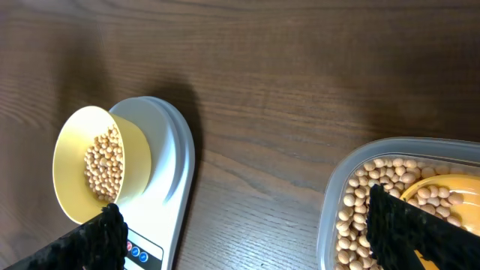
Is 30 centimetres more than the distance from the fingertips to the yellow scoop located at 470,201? Yes
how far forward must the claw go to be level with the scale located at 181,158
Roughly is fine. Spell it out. Sixteen centimetres
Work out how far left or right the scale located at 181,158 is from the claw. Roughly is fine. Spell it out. Left six centimetres
